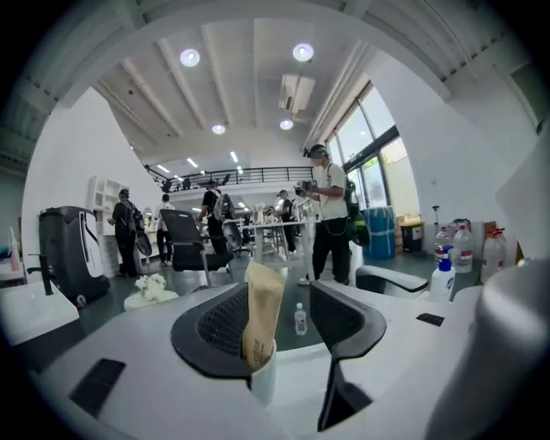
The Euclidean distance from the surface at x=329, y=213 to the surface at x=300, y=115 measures 4.98 m.
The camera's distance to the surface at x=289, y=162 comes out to 5.41 m.
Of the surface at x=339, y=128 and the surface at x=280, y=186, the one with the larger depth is the surface at x=280, y=186.
